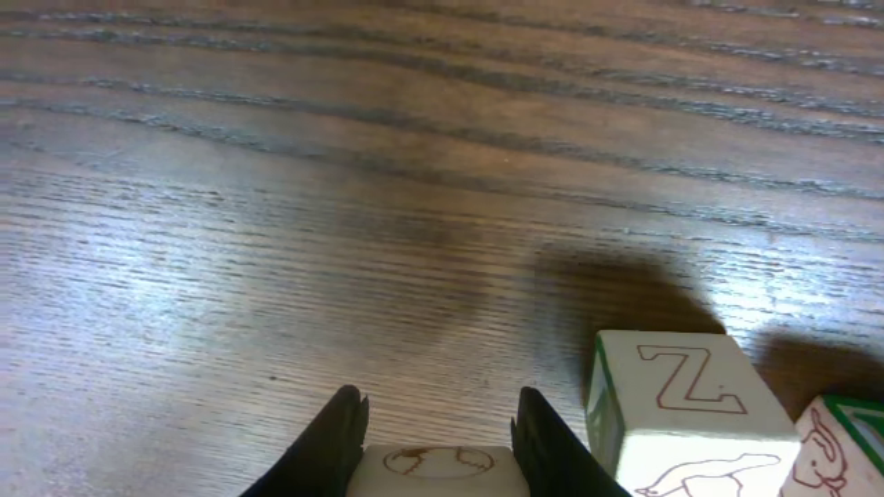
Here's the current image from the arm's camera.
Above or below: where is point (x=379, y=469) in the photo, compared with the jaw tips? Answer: Below.
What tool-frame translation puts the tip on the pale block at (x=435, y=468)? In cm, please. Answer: Left: 0.0 centimeters, down: 0.1 centimeters, back: 1.3 centimeters.
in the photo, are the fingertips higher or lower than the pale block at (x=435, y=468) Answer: Higher.
